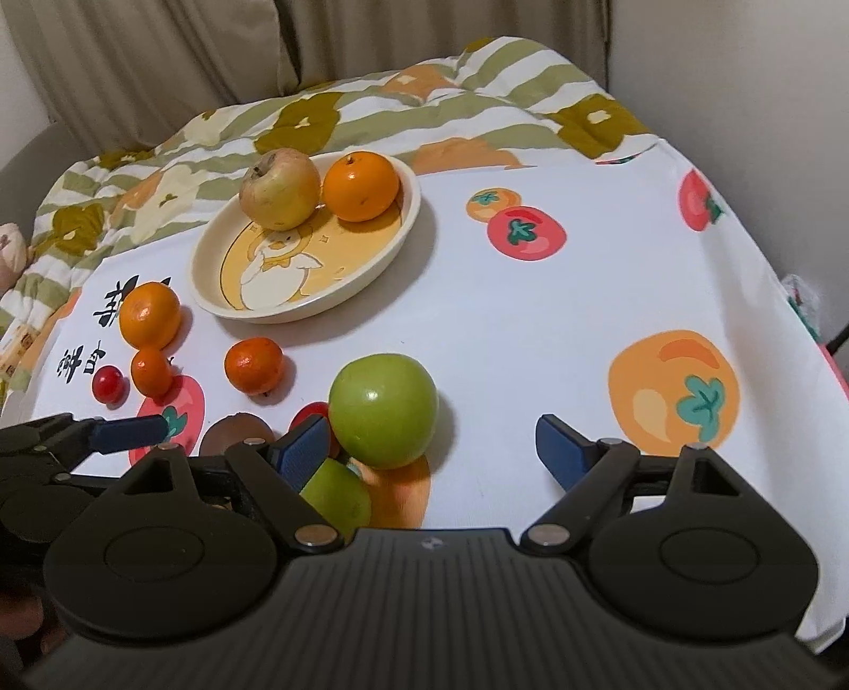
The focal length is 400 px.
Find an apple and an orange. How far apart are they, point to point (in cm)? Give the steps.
Apple: pixel (281, 190), depth ≈ 28.3 cm
Orange: pixel (361, 185), depth ≈ 28.3 cm
Difference across the image ≈ 6.5 cm
Depth difference = 28.3 - 28.3 = 0.0 cm
Total distance = √(difference across the image² + depth difference²) = √(6.5² + 0.0²) = 6.5 cm
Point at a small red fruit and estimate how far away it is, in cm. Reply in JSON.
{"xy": [107, 381], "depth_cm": 24.0}
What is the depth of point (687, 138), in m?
0.773
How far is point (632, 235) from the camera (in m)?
0.272
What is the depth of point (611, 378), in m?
0.210
